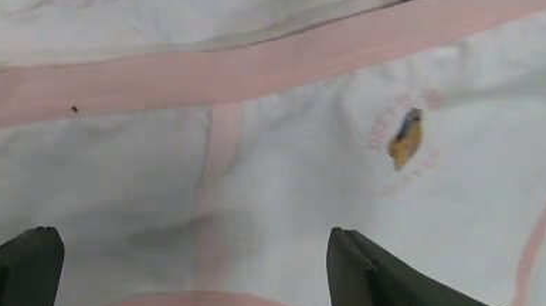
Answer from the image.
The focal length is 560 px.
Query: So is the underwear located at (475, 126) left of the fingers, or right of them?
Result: That's right.
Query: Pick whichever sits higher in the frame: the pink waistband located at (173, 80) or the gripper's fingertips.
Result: The pink waistband located at (173, 80) is higher in the frame.
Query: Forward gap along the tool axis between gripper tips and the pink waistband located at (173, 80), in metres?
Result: 0.047 m in the pointing direction.
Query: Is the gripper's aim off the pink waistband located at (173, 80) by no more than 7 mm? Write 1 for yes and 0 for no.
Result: 0
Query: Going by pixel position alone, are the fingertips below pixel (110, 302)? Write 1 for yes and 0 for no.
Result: 0.
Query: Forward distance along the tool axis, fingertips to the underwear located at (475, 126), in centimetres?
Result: Approx. 5.8 cm.
